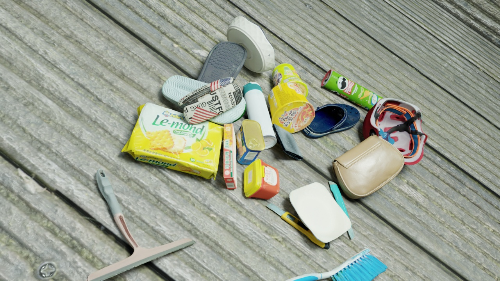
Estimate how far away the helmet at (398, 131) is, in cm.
123.3
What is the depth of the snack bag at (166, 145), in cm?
91.8
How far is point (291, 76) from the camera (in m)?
1.16
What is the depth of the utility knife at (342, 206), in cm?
104.1
